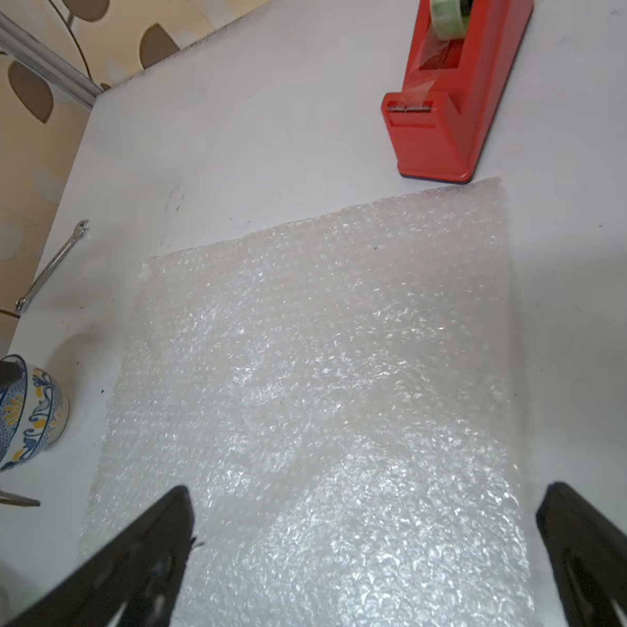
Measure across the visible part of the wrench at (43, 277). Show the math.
True span ≈ 17.8 cm
Edge pixels: (15, 314), (88, 220)
Span in pixels = √((88 − 15)² + (314 − 220)²) = 119 px
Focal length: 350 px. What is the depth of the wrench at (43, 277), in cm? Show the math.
Depth = focal length × true span ÷ span in pixels = 350 × 17.8 ÷ 119 = 52.4 cm
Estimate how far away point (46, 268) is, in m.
0.529
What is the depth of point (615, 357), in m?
0.194
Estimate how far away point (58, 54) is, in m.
0.611
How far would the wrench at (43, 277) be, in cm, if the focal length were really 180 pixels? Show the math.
Depth = focal length × true span ÷ span in pixels = 180 × 17.8 ÷ 119 = 26.9 cm
